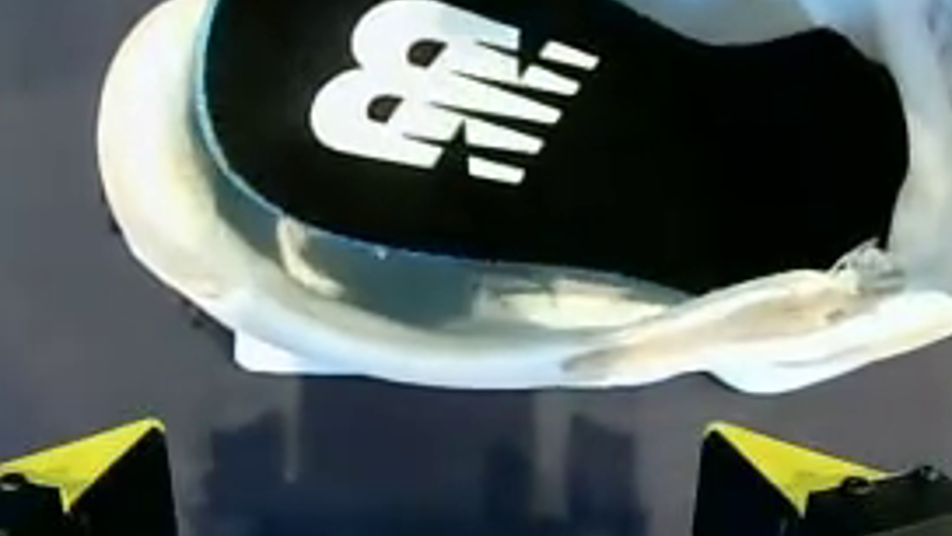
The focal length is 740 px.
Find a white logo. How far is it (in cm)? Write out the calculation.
Pixel: (446, 96)
Edge pixels: (427, 166), (477, 16)
Apparent span = sqrt((477 - 427)^2 + (166 - 16)^2) = 158 px
Physical span: about 2.8 cm
Depth = focal length * physical span / apparent span = 740 * 2.8 / 158 = 13.1 cm
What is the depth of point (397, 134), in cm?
12.4
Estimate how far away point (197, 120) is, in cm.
11.1
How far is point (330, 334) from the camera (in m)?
0.12
